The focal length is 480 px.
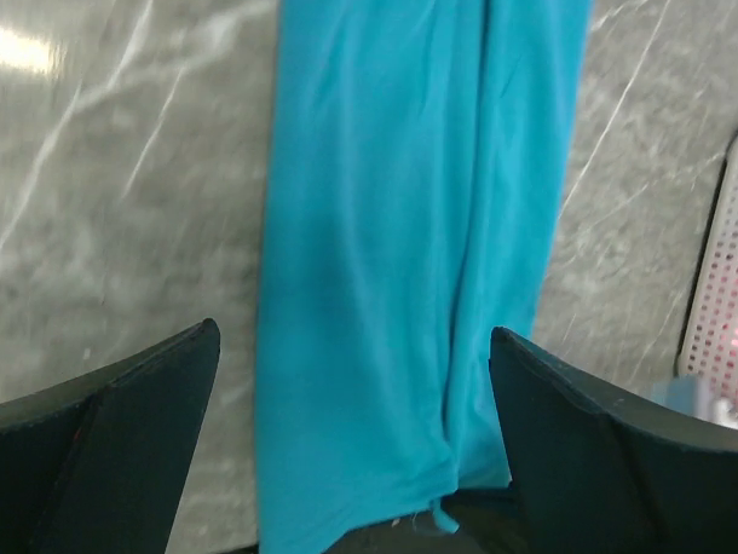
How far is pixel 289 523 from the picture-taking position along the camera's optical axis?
0.263m

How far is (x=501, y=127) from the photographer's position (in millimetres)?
297

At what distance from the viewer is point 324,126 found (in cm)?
23.1

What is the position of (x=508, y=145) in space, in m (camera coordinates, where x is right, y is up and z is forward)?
(0.090, 0.084, 0.304)

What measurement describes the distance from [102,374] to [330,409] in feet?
0.586

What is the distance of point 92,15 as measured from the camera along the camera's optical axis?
0.176 meters

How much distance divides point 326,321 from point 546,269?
18.9 centimetres

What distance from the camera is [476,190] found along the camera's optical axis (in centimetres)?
29.2

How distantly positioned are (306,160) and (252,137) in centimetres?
2.7

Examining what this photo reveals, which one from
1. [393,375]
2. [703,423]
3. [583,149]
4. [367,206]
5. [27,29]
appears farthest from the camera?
[583,149]

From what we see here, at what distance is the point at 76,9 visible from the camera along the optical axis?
17.3 cm

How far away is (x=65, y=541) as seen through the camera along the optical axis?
7.8 cm

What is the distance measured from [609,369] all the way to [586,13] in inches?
11.93

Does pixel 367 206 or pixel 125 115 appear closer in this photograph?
pixel 125 115

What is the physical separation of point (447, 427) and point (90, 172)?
25.2 cm

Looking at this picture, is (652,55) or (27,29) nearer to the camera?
(27,29)

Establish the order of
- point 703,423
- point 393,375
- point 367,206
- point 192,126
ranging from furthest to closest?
point 393,375, point 367,206, point 192,126, point 703,423

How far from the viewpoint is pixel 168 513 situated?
0.115 m

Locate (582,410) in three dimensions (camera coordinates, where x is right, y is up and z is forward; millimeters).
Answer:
(38, -24, 83)

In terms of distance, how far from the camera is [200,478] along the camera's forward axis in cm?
24.2

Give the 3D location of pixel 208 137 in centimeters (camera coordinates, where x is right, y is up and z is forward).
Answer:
(-7.0, 6.1, 20.8)

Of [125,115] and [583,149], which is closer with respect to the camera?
[125,115]

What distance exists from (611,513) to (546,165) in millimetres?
281
